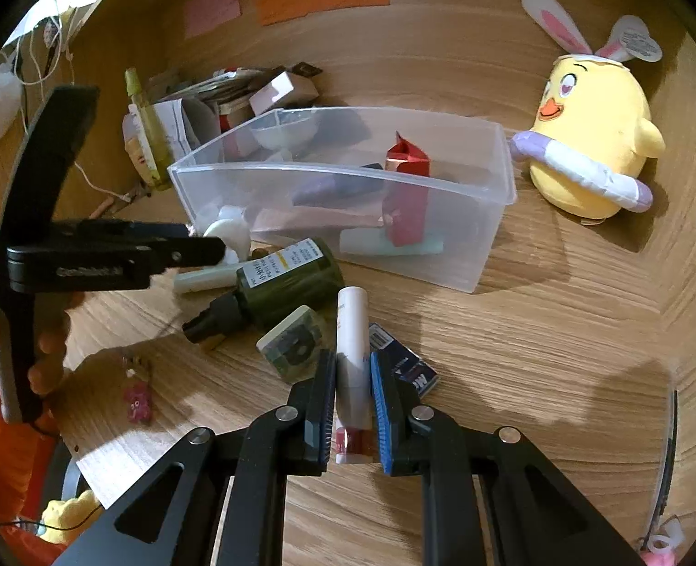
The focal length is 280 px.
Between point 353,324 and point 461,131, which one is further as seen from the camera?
point 461,131

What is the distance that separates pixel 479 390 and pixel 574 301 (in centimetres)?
10.6

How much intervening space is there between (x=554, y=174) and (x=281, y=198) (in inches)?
8.85

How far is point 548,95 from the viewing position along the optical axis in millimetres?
179

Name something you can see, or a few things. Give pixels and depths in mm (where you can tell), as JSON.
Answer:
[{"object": "blue packet", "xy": [408, 368], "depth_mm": 133}, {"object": "small green box", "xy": [293, 345], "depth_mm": 135}, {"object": "yellow chick plush", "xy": [593, 145]}, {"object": "dark green spray bottle", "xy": [286, 283], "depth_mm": 143}, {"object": "clear plastic bin", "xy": [488, 242]}]

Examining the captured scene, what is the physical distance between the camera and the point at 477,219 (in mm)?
129

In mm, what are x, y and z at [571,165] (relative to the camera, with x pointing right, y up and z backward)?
(170, 91, -152)

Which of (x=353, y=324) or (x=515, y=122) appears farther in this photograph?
(x=515, y=122)

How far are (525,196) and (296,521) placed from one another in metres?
0.333

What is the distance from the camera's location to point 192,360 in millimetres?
156

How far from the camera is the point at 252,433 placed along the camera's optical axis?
65 mm

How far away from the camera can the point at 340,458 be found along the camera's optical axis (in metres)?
0.093

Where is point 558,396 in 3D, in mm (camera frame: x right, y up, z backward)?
(115, -61, -114)

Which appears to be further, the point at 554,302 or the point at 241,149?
the point at 241,149

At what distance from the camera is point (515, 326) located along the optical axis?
5.88 inches

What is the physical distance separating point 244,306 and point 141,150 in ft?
1.320

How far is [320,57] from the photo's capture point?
31.4 centimetres

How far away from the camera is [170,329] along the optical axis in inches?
6.86
